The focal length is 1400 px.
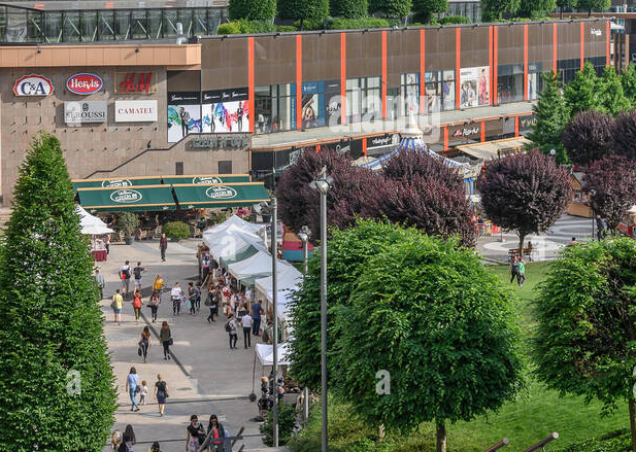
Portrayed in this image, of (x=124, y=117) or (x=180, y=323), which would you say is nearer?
(x=180, y=323)

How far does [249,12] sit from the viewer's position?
7545cm

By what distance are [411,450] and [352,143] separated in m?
47.1

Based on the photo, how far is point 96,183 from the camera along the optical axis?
6286cm

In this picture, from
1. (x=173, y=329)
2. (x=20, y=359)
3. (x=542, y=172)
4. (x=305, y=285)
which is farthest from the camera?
(x=542, y=172)

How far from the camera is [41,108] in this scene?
2441 inches

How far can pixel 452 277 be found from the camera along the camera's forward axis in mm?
29226

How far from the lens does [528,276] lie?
5064cm

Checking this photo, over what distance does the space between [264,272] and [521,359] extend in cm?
1542

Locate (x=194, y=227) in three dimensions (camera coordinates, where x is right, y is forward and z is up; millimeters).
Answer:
(-5400, 61483, -35)

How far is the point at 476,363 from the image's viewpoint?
94.1 ft

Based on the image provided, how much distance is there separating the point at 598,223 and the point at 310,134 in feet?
71.3

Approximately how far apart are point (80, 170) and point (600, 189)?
23331 millimetres

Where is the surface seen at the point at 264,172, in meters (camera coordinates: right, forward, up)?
(-2.68, 70.16, 2.69)

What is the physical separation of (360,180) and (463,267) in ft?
77.4

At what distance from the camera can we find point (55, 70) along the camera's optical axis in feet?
203

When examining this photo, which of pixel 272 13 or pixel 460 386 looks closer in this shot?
pixel 460 386

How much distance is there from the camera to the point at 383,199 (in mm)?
49326

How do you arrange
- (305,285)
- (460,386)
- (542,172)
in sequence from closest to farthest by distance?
(460,386)
(305,285)
(542,172)

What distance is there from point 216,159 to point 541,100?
20912 mm

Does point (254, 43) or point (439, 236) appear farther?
point (254, 43)

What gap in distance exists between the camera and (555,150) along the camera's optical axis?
238 ft

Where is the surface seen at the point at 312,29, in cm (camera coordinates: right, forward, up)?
(-29, 7788, 1102)
